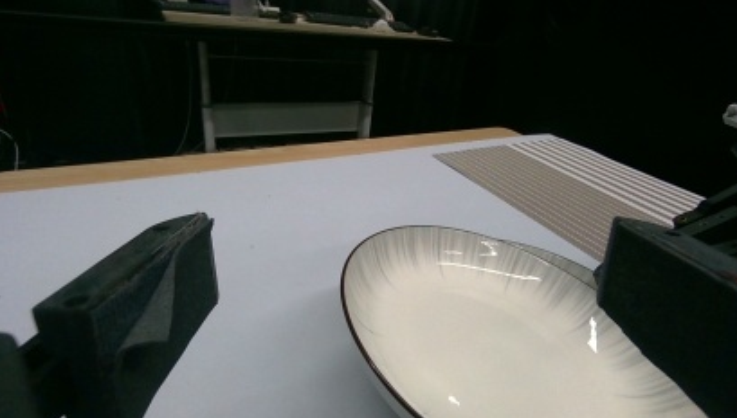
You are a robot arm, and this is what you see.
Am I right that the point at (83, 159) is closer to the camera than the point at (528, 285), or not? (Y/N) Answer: N
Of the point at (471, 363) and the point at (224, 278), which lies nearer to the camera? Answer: point at (471, 363)
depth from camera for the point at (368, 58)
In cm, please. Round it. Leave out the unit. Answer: 178
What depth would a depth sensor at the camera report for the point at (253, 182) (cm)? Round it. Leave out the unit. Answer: 42
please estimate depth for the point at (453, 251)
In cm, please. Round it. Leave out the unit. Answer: 29
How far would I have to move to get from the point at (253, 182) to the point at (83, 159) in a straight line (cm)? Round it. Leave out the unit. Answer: 148
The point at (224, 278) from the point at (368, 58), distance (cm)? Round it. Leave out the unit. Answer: 167
